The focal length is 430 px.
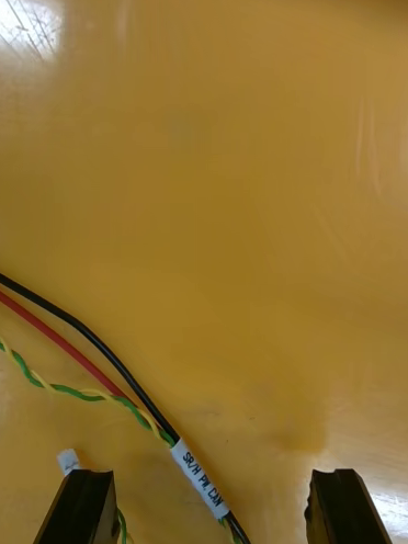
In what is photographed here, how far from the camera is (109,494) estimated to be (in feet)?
0.312

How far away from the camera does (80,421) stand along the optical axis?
11.5 centimetres

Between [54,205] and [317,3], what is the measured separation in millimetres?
72

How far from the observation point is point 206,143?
9.6 cm

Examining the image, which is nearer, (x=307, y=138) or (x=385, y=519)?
(x=307, y=138)

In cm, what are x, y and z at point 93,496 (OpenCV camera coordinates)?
(-2.4, 4.8, 9.3)

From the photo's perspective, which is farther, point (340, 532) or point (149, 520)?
point (149, 520)

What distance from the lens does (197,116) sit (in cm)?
9.5

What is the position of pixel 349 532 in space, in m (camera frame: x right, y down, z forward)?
(0.028, 0.050, 0.082)

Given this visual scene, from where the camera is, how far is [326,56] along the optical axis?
9.1 cm

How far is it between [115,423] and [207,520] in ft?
0.129

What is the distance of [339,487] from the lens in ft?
0.307

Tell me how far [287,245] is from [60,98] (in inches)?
2.38

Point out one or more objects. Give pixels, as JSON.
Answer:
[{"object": "cable", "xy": [132, 381]}]

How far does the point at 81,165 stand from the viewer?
9.8cm

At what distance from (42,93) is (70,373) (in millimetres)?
67

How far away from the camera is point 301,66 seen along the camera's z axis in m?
0.092
